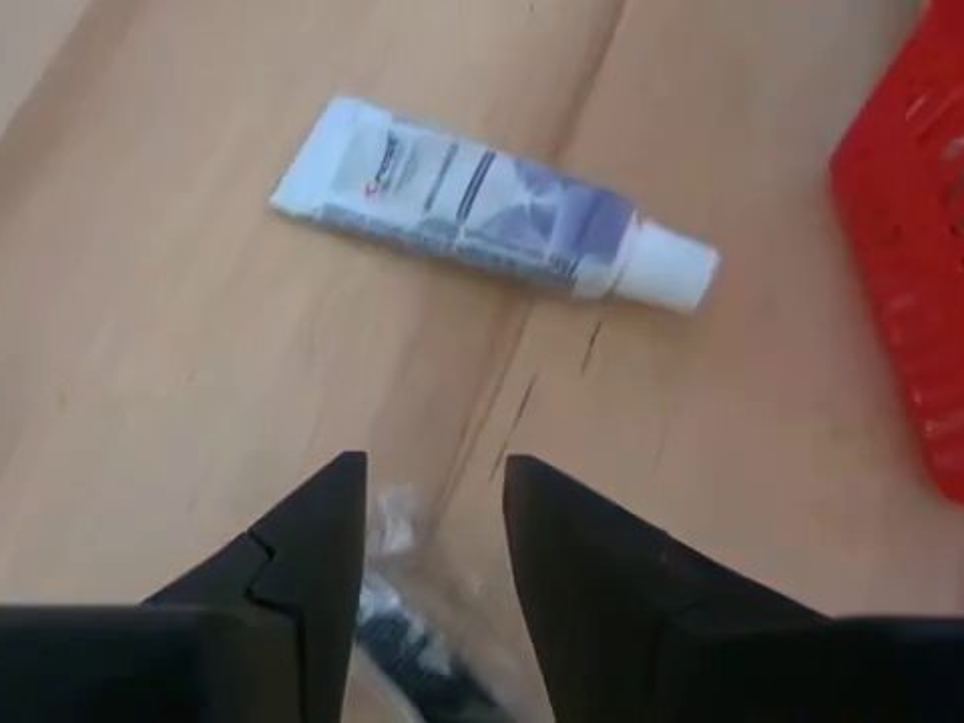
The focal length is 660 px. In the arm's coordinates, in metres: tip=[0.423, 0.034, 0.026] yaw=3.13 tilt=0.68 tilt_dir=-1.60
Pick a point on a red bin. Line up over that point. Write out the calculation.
Red bin: pixel (934, 157)
Spot straight below the gripper: (433, 499)
Error right in the image ≈ 0.099 m
Error up in the image ≈ 0.064 m
Image right, in the arm's axes = (cos(yaw), sin(yaw)) = (cos(3.13), sin(3.13)) = (-1.000, 0.012)
Image up, in the arm's axes = (-sin(yaw), cos(yaw)) = (-0.012, -1.000)
Move = error right × image right + error up × image up = 0.099 × (-1.000, 0.012) + 0.064 × (-0.012, -1.000) = (-0.100, -0.063) m
New position = tip + move = (0.423, 0.034) + (-0.100, -0.063) = (0.323, -0.029) m
Length of the move = √((-0.100)² + (-0.063)²) = 0.118 m
Lined up before moving (within 0.02 m)? 0.118 ≥ 0.02, so no
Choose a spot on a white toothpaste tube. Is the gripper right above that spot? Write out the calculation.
White toothpaste tube: pixel (394, 181)
Spot straight below the gripper: (433, 499)
Error right in the image ≈ -0.009 m
Error up in the image ≈ 0.074 m
Image right, in the arm's axes = (cos(yaw), sin(yaw)) = (cos(3.13), sin(3.13)) = (-1.000, 0.012)
Image up, in the arm's axes = (-sin(yaw), cos(yaw)) = (-0.012, -1.000)
Move = error right × image right + error up × image up = -0.009 × (-1.000, 0.012) + 0.074 × (-0.012, -1.000) = (0.008, -0.074) m
New position = tip + move = (0.423, 0.034) + (0.008, -0.074) = (0.431, -0.040) m
Length of the move = √(0.008² + (-0.074)²) = 0.074 m
Lined up (within 0.02 m)? 0.074 ≥ 0.02, so no
